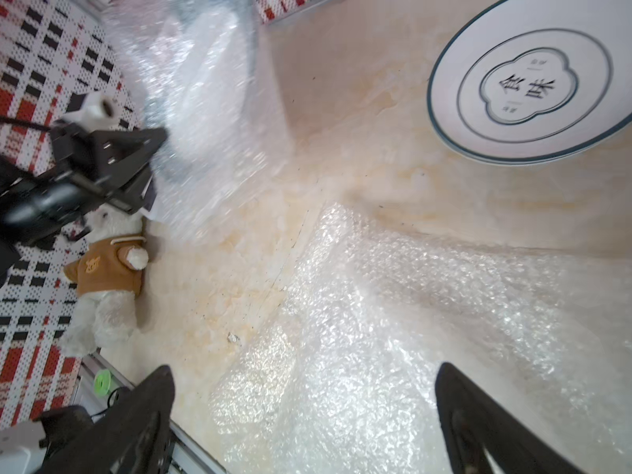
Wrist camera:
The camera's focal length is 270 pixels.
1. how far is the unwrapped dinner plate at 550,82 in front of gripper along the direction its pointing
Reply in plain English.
About 9.3 inches.
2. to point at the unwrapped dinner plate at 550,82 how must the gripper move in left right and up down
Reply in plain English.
Just 9.7 inches right and 3.8 inches up.
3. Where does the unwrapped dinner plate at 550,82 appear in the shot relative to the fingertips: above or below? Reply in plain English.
In the shot, the unwrapped dinner plate at 550,82 is above the fingertips.
